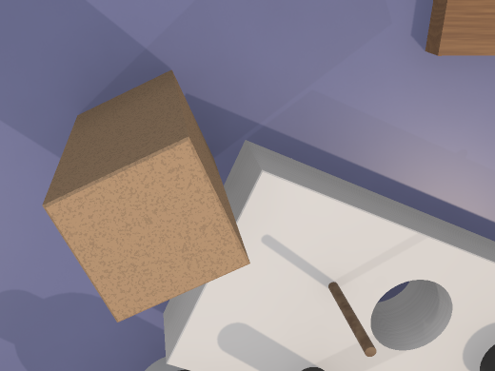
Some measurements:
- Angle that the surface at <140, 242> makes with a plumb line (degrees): 90°
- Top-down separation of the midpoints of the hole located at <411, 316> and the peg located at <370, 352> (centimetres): 4.3 centimetres
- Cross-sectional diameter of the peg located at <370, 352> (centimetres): 0.4 centimetres
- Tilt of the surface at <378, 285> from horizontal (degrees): 0°
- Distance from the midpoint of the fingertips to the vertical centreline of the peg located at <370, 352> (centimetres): 9.7 centimetres
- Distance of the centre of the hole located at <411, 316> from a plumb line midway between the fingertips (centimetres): 13.9 centimetres
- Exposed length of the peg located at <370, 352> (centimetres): 4.8 centimetres
